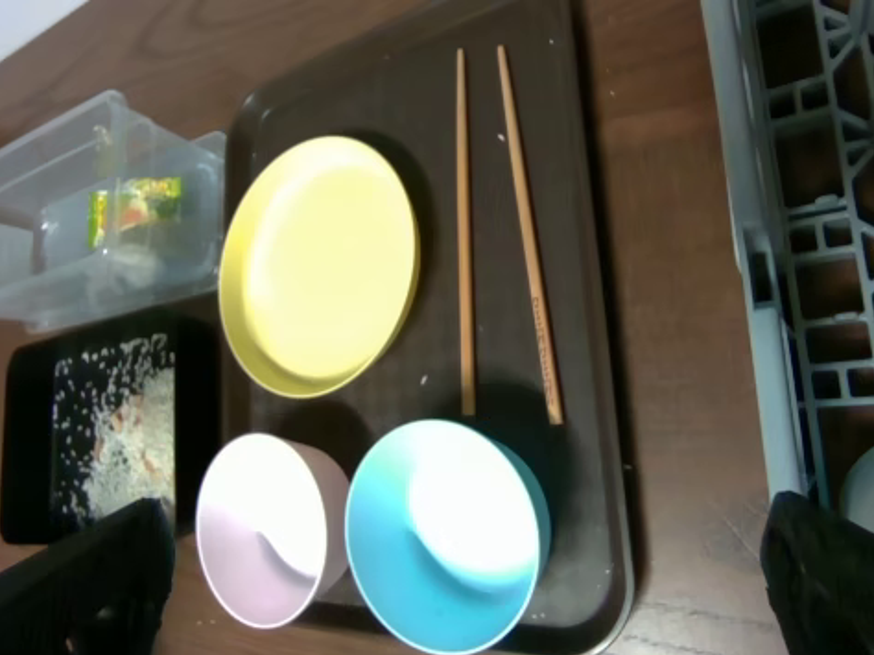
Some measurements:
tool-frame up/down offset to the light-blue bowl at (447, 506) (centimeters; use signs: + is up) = -17
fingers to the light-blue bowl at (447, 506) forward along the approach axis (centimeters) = 21
